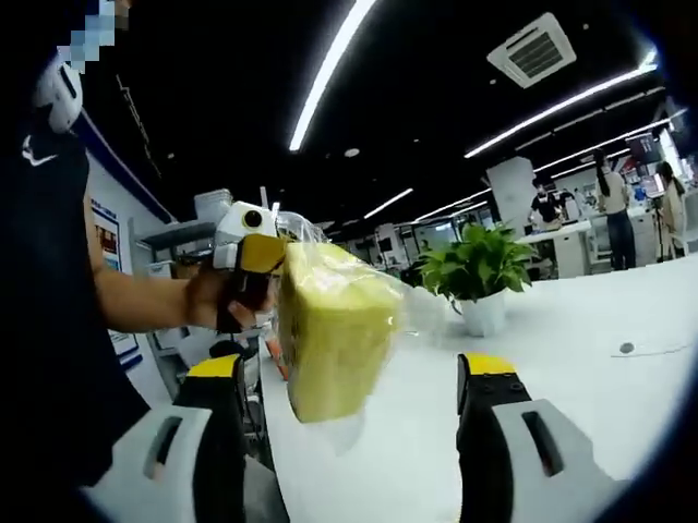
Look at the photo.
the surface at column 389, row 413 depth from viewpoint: 387 mm
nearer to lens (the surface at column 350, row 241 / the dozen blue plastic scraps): not in this picture
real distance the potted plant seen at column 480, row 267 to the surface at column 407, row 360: 343 mm
